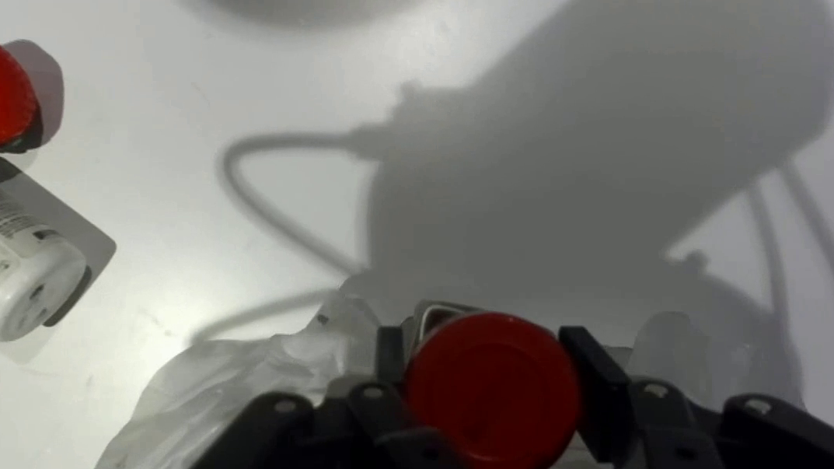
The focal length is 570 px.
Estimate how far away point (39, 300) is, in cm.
22.0
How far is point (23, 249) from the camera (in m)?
0.208
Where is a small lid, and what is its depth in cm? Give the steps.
Position in the image: (491, 386)
Edges: (436, 331), (564, 450)
Size in pixels = √((564 − 436)² + (450 − 331)²) = 175 px
True size ≈ 4.2 cm
Depth = focal length × true size ÷ size in pixels = 570 × 4.2 ÷ 175 = 13.7 cm
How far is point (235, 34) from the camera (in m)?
0.249
